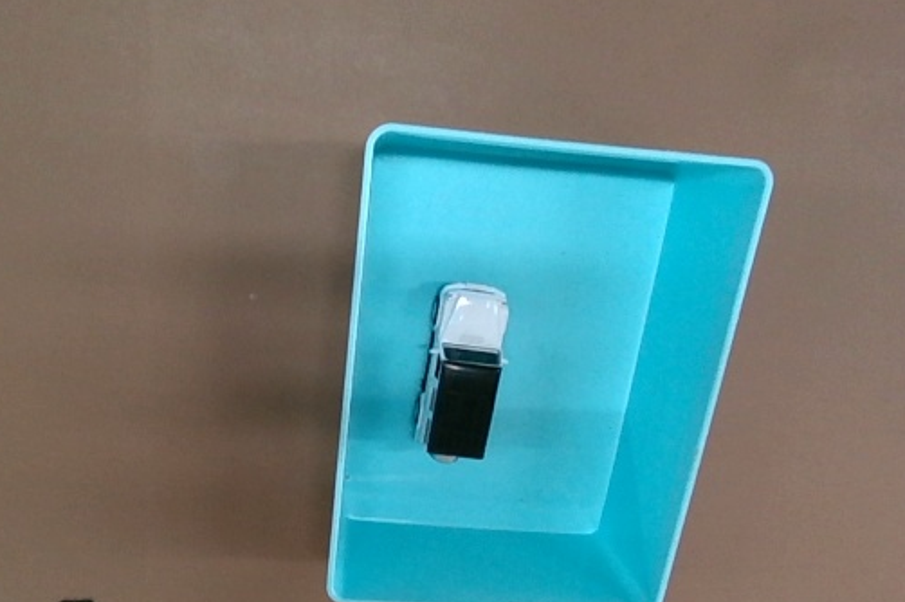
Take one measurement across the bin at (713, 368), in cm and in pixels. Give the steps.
True size ≈ 25.7 cm
Edges: (347, 361), (716, 399)
Size in the image = √((716 - 347)² + (399 - 361)²) = 371 px
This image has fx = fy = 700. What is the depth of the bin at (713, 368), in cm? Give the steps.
Depth = focal length · true size / size in the image = 700 · 25.7 / 371 = 48.5 cm
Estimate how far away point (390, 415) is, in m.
0.55
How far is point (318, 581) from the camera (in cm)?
59.7
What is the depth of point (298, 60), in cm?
47.1
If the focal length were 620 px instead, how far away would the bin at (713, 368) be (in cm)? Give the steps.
Depth = focal length · true size / size in the image = 620 · 25.7 / 371 = 42.9 cm
